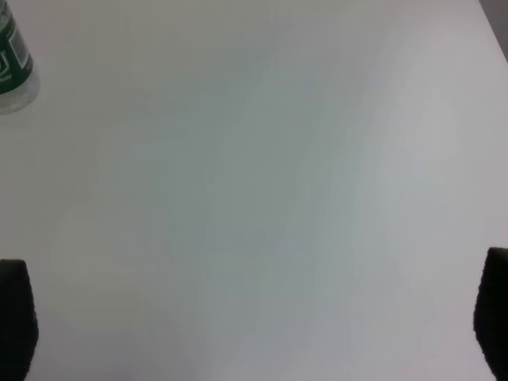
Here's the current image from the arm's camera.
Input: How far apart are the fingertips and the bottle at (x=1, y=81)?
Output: Approximately 31.0 cm.
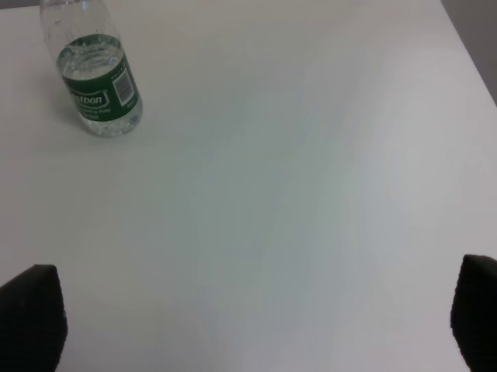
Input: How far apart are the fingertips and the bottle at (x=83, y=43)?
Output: Approximately 33.3 cm.
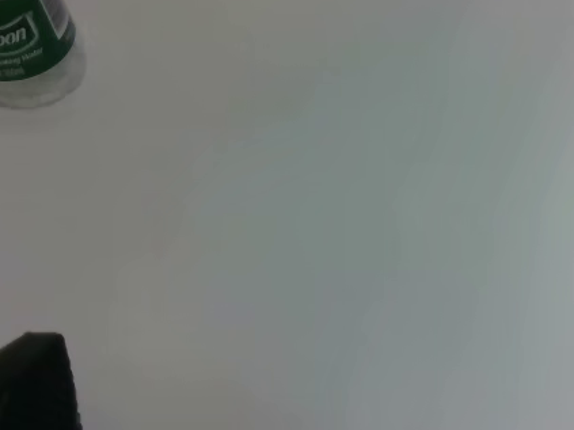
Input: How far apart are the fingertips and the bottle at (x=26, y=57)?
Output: Approximately 30.9 cm.
